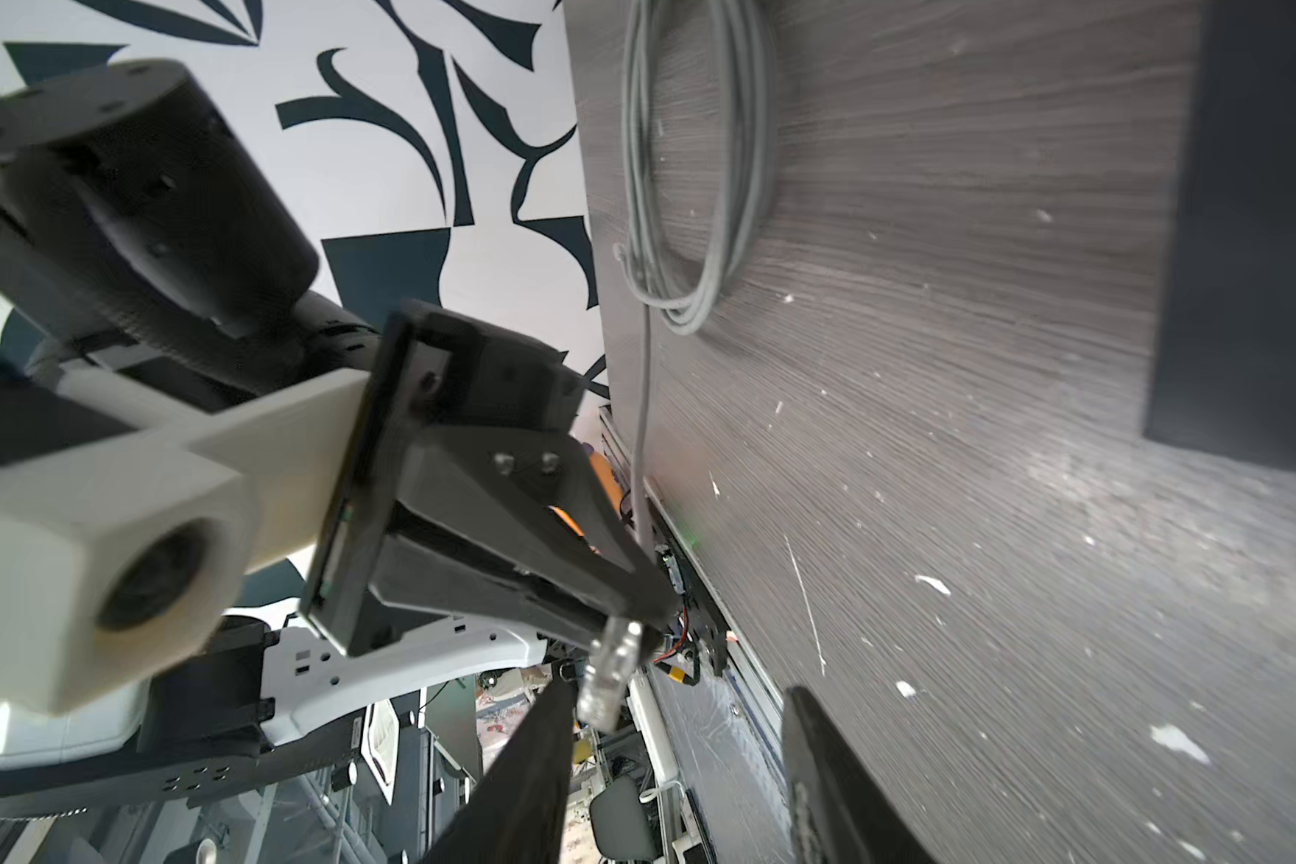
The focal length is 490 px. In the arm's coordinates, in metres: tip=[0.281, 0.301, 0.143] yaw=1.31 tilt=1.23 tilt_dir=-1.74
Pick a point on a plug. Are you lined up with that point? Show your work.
Plug: at (612, 662)
Where the gripper would land if lowered vertically: (1111, 538)
Offset right in the picture ≈ -0.022 m
Offset up in the picture ≈ -0.014 m
Picture right, in the arm's axes = (cos(yaw), sin(yaw)) = (cos(1.31), sin(1.31)) = (0.258, 0.966)
Picture up, in the arm's axes = (-sin(yaw), cos(yaw)) = (-0.966, 0.258)
Move = offset right × picture right + offset up × picture up = -0.022 × (0.258, 0.966) + (-0.014) × (-0.966, 0.258) = (0.008, -0.025) m
Target = tip + move = (0.281, 0.301) + (0.008, -0.025) = (0.289, 0.276) m
Length of the move = √(0.008² + (-0.025)²) = 0.026 m
Lined up (within 0.02 m)? 0.026 ≥ 0.02, so no
